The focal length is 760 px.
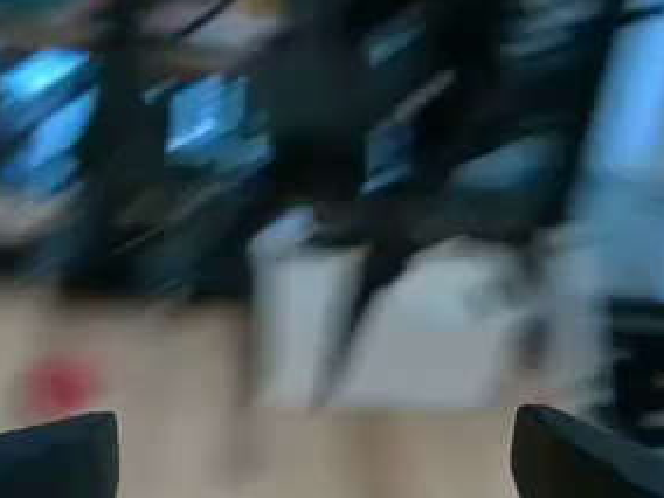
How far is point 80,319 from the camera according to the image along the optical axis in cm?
58.8

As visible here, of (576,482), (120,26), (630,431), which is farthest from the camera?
(630,431)

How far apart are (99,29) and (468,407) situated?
0.385 m

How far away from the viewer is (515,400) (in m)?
0.590

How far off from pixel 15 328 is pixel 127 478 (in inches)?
7.58

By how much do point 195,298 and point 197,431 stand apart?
0.599 feet

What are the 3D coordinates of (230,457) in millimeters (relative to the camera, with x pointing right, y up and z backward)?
(-65, -131, -464)

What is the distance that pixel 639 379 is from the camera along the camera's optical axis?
715mm

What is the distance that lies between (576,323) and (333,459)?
0.252 meters

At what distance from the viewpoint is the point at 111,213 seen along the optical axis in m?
0.595

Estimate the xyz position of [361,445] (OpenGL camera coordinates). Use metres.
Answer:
(0.018, -0.131, -0.500)

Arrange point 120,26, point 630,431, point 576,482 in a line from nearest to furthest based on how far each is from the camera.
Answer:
point 576,482, point 120,26, point 630,431

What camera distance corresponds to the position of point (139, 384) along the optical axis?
0.519 metres

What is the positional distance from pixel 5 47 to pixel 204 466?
1666 mm

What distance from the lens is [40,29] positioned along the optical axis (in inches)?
72.77

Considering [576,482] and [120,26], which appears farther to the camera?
[120,26]

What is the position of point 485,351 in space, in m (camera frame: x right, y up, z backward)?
(0.104, -0.072, -0.537)

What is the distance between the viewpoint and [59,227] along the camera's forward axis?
2.200 ft

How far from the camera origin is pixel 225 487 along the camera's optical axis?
437mm

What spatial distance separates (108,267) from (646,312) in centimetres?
48.9

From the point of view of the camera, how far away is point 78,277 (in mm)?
620
